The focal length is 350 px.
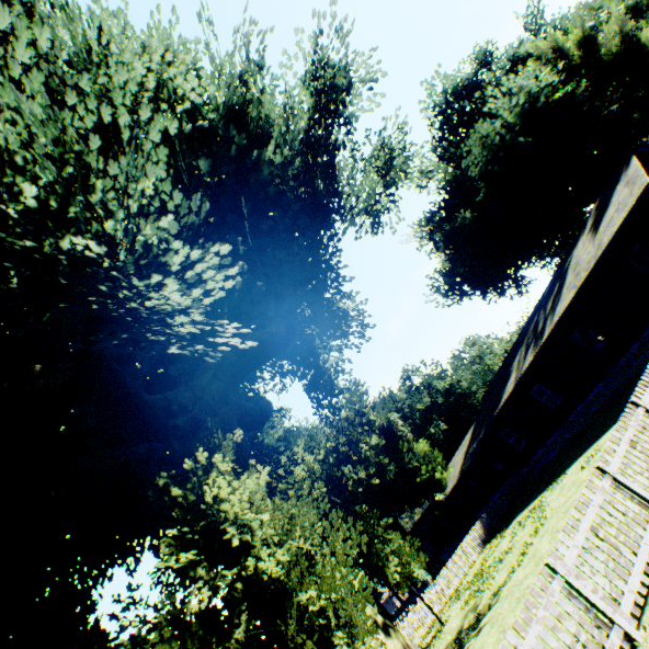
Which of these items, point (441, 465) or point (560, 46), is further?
point (441, 465)

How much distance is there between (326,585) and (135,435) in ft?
35.0

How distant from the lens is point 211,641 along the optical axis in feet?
19.1

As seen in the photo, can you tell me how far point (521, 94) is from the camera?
26847 mm

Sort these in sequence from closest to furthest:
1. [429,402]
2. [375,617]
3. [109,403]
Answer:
[375,617] < [109,403] < [429,402]

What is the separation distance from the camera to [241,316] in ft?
88.5

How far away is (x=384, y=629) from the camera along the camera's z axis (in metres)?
9.42

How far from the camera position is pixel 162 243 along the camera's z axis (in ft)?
31.4

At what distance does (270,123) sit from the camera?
22117 millimetres

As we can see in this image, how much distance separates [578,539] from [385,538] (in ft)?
58.2

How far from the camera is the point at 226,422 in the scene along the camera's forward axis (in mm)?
14234

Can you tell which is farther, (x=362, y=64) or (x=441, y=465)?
(x=441, y=465)

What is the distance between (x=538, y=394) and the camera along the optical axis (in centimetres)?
3264

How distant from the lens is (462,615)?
1687 centimetres

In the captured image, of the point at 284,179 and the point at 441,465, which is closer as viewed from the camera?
the point at 284,179

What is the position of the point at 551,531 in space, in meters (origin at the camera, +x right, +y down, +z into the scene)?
(8.24, 7.50, 12.67)

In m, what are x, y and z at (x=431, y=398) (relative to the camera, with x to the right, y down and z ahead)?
(16.43, 11.43, 53.93)

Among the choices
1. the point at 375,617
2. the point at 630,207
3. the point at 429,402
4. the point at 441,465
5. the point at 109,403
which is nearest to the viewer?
the point at 375,617

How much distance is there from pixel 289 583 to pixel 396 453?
40267 mm

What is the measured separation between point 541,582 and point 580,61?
1162 inches

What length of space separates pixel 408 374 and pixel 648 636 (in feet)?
175

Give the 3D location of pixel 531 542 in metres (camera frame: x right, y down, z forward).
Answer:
(8.14, 8.58, 13.76)

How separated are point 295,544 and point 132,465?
13.0m
